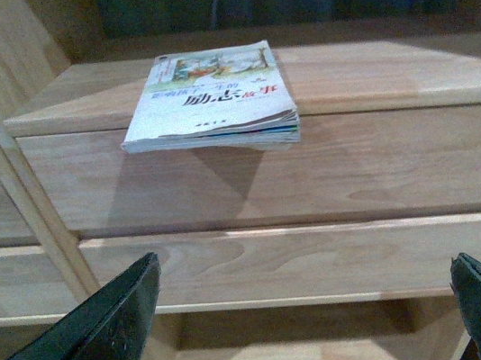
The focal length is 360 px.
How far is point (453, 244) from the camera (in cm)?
47.8
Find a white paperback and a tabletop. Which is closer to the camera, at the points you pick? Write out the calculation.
White paperback: pixel (214, 92), depth ≈ 33.6 cm
Tabletop: pixel (390, 66), depth ≈ 40.2 cm
Comparison: 33.6 < 40.2
Answer: white paperback
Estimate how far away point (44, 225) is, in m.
0.429
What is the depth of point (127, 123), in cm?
35.1
